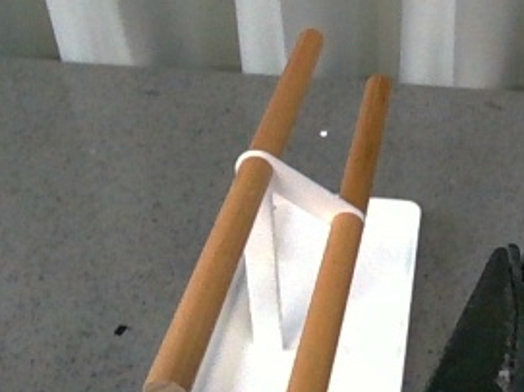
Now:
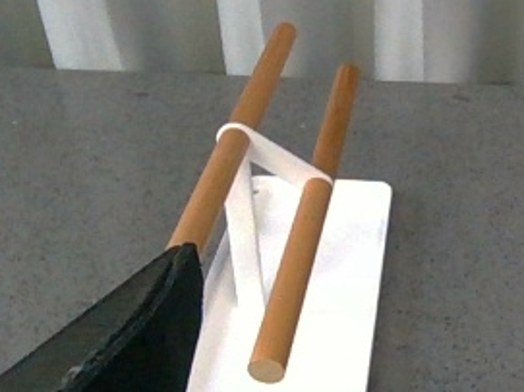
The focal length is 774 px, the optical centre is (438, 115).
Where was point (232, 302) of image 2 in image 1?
[248, 337]
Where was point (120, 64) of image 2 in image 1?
[130, 58]
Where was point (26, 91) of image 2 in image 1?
[29, 86]
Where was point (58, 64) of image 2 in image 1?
[64, 57]
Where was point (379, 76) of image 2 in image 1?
[405, 78]
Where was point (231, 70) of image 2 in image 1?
[247, 68]
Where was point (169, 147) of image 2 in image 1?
[180, 154]
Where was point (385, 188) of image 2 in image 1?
[413, 207]
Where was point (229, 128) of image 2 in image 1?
[251, 156]
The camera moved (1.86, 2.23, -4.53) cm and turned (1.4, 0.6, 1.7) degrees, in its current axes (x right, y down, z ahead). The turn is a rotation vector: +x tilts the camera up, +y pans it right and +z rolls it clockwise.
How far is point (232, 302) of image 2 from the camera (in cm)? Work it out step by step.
Same point in image 1: (248, 337)
Lens distortion: small
With the camera's turn undone = (248, 337) rotated by (-1.4, -0.6, -1.7) degrees = (245, 364)
Shift in y = 364 - 302 = 62 px
Pixels from centre = 364 - 115 = 249 px
Depth = (focal length * move down - pixels from centre * move ahead) / shift = (774 * 2.23 - 249 * (-4.53)) / 62 = (1726.02 - (-1127.97)) / 62 = 2853.99 / 62 = 46.0 cm
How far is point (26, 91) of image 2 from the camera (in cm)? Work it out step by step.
Same point in image 1: (29, 86)
Lens distortion: small
With the camera's turn undone = (29, 86) rotated by (-1.4, -0.6, -1.7) degrees = (18, 117)
Shift in y = 117 - 91 = 26 px
Pixels from centre = 117 - 115 = 2 px
Depth = (focal length * move down - pixels from centre * move ahead) / shift = (774 * 2.23 - 2 * (-4.53)) / 26 = (1726.02 - (-9.06)) / 26 = 1735.08 / 26 = 66.7 cm
